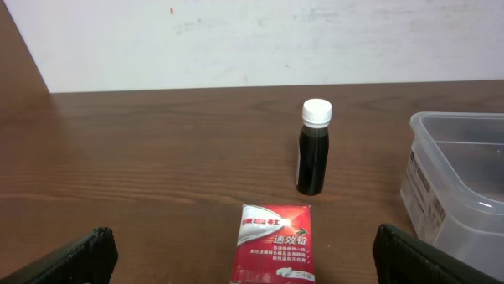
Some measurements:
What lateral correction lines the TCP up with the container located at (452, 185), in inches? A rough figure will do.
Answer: 6 inches right.
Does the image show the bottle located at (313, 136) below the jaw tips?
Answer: No.
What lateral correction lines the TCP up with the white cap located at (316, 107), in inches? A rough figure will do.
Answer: 3 inches right.
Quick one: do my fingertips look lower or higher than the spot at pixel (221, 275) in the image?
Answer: In the image, the fingertips appear higher than the spot at pixel (221, 275).
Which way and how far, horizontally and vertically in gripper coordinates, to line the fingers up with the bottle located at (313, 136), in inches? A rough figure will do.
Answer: You'd move 3 inches right and 2 inches down.
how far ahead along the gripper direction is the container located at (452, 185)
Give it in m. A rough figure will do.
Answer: Close to 0.10 metres.
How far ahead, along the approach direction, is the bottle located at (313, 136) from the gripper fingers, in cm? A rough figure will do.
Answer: Roughly 19 centimetres.
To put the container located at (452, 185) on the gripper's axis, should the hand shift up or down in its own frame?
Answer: It's down.
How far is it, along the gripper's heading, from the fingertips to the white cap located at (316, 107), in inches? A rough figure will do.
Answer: Roughly 8 inches ahead of the tips.
